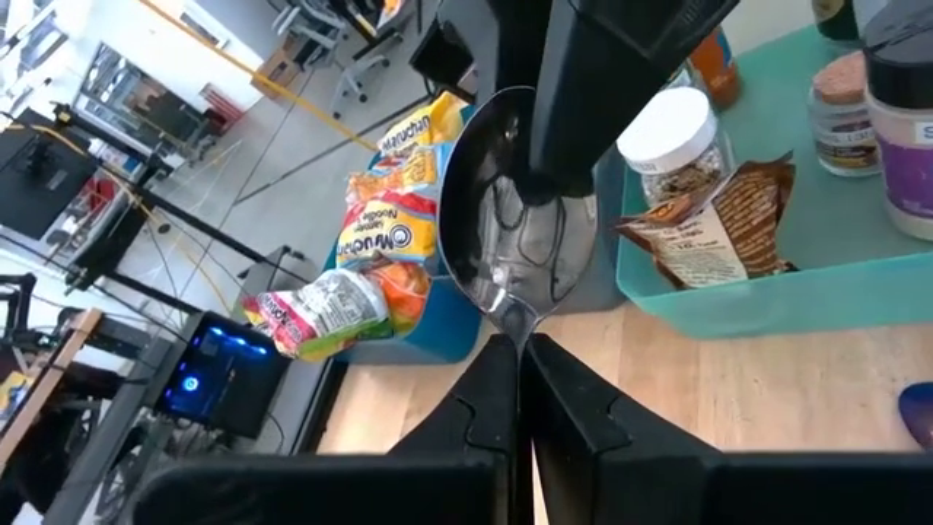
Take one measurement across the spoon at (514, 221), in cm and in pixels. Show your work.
Real size ≈ 4.7 cm
Endpoints: (462, 131), (561, 301)
Size in the image = √((561 − 462)² + (301 − 131)²) = 197 px
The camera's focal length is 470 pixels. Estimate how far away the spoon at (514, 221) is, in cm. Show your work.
Depth = focal length × real size / size in the image = 470 × 4.7 / 197 = 11.2 cm
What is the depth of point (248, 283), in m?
3.062
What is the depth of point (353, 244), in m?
0.432
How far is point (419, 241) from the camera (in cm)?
40.1
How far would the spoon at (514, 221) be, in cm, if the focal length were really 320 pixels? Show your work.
Depth = focal length × real size / size in the image = 320 × 4.7 / 197 = 7.6 cm
